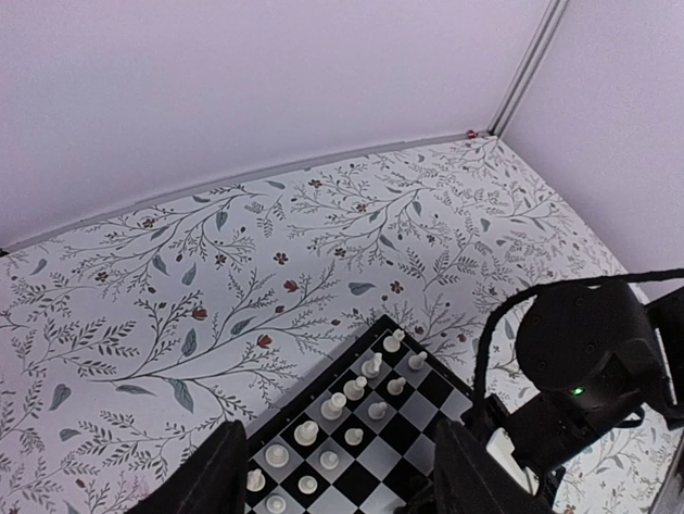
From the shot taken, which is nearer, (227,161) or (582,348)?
(582,348)

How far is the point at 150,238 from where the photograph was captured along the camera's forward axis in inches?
15.95

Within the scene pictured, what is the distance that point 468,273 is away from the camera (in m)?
0.486

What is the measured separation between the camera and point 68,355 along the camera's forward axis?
0.971 feet

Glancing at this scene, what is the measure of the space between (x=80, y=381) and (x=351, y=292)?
31.0 centimetres

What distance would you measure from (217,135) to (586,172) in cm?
72.4

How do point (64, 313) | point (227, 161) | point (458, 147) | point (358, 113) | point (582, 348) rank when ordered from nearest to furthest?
1. point (582, 348)
2. point (64, 313)
3. point (227, 161)
4. point (358, 113)
5. point (458, 147)

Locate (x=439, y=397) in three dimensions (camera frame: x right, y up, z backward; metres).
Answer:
(0.098, -0.141, -0.348)

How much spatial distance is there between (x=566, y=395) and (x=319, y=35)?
462mm

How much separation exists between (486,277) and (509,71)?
1.645ft

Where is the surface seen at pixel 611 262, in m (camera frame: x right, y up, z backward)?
(0.531, -0.012, -0.598)

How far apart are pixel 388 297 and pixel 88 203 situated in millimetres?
405

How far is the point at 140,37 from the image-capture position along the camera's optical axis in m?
0.297

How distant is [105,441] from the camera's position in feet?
0.854

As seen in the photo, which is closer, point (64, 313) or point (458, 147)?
point (64, 313)

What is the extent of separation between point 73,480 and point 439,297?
1.469ft

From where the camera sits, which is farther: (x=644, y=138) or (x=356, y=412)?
(x=644, y=138)

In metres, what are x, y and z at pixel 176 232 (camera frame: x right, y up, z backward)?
(-0.201, 0.030, -0.420)

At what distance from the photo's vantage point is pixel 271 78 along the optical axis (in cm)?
43.3

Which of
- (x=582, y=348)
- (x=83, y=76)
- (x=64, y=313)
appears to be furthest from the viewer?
(x=64, y=313)

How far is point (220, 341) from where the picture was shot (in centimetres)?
35.2

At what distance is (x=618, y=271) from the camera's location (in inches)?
23.09

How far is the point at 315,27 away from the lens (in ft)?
1.328
